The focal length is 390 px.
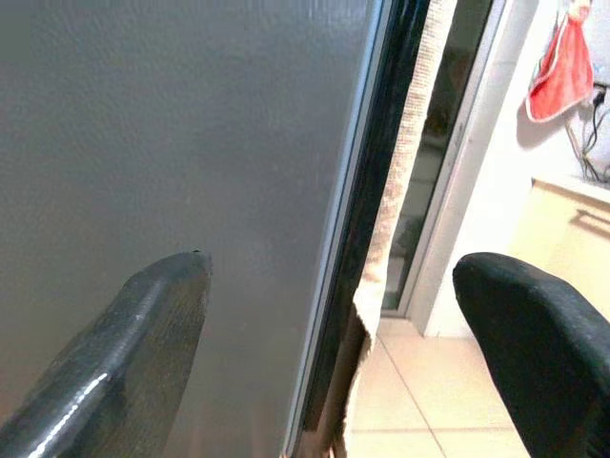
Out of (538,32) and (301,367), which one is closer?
(301,367)

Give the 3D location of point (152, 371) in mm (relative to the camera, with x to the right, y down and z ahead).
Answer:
(-27, 23, 65)

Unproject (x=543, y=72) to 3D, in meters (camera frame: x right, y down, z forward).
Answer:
(0.638, -0.452, 1.083)

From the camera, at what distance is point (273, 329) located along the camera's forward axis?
0.213m

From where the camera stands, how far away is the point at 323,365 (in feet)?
0.756

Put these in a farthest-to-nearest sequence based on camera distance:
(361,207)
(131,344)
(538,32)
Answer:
1. (538,32)
2. (361,207)
3. (131,344)

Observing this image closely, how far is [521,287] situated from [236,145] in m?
0.131

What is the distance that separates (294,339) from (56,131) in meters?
0.151

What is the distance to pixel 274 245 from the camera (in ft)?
0.635

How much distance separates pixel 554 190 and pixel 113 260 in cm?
131.8

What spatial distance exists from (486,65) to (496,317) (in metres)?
1.290

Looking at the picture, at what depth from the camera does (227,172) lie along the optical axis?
175mm

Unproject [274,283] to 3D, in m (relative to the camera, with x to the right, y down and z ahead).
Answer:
(-0.020, 0.025, 0.202)

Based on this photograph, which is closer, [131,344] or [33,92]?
[131,344]

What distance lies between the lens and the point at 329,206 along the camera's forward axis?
191 mm

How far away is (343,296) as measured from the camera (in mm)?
215

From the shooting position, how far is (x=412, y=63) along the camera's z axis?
16.8 centimetres

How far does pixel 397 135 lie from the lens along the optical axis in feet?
0.605

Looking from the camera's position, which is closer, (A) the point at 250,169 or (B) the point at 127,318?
(B) the point at 127,318

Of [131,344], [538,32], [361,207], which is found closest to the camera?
[131,344]

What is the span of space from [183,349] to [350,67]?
5.39 inches

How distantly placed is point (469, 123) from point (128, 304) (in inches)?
52.36

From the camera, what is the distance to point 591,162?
4.001 ft
